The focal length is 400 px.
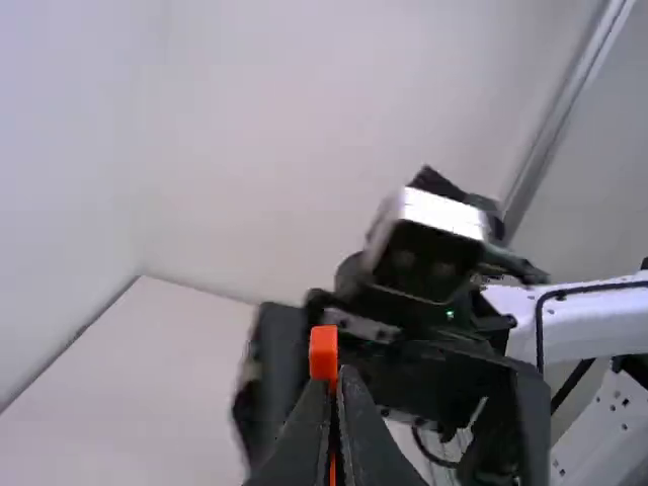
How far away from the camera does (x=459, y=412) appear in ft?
0.666

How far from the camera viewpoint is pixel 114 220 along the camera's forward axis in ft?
2.567

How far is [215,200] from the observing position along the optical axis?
0.905 metres

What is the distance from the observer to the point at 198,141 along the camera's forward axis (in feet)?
2.801

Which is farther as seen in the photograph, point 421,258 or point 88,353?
point 88,353

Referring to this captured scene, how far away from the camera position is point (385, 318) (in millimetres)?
198

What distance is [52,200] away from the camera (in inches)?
22.56

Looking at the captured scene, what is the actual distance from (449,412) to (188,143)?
0.814m

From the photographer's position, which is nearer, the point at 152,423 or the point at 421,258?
the point at 421,258

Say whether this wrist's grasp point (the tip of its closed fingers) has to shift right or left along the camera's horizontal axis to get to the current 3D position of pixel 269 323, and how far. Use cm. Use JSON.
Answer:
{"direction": "left", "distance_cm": 2.7}

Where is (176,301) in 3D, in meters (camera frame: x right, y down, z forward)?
(-0.364, 0.127, 0.918)

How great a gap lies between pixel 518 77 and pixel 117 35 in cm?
73.1

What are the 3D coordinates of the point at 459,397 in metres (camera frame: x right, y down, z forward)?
(0.063, 0.076, 0.198)

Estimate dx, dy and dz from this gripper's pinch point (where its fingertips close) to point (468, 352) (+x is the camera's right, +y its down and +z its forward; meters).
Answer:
(0.064, 0.016, 0.091)

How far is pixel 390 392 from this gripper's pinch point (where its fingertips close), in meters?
0.117

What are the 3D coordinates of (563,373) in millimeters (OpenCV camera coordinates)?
(590, 323, 1003)

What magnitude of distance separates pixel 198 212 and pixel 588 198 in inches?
34.53

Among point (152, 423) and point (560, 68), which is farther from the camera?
point (560, 68)

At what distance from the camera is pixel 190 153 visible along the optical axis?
0.864 meters

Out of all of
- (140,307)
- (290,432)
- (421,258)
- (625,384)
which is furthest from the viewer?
(140,307)

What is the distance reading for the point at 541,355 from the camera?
30.5 centimetres

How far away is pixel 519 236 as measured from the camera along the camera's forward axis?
0.905m

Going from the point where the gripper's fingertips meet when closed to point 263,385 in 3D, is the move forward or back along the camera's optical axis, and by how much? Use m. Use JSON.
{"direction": "forward", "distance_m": 0.055}

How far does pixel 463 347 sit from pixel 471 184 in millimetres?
745

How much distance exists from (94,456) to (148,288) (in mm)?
445

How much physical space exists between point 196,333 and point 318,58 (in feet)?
2.033

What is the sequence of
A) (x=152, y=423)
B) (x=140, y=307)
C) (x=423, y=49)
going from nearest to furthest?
(x=152, y=423) < (x=423, y=49) < (x=140, y=307)
